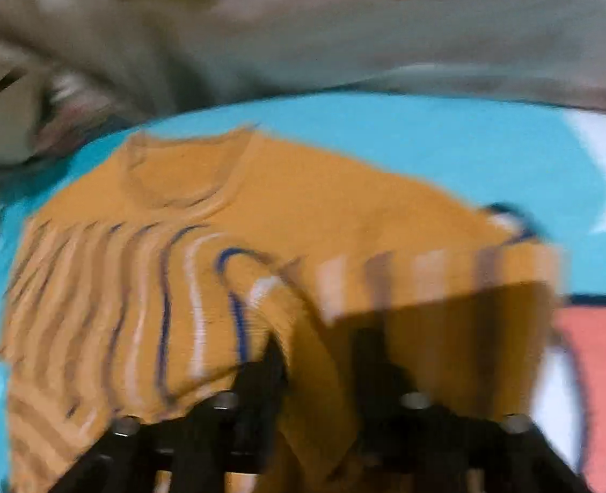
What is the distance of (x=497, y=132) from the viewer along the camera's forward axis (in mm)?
143

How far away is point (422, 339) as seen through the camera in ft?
0.355

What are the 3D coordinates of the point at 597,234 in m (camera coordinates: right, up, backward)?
(0.134, 0.006, -0.106)

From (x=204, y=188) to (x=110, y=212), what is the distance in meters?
0.082

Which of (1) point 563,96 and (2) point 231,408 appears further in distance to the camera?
(1) point 563,96

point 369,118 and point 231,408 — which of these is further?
point 369,118

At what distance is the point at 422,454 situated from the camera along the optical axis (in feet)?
0.190

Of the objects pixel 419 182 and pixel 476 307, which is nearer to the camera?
pixel 476 307

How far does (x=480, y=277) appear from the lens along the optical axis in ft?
0.362

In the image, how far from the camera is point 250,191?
16.5cm

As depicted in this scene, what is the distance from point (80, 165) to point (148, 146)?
11.5 cm

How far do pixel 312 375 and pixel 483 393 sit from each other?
6.1 cm

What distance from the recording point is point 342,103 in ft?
0.593

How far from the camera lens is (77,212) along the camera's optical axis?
0.719 ft

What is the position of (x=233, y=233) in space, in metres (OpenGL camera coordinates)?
(-0.033, 0.006, -0.155)

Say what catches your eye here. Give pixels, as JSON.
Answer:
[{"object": "shirt", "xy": [225, 256]}]

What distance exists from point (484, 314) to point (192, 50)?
0.196 metres

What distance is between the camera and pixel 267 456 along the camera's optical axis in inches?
2.73
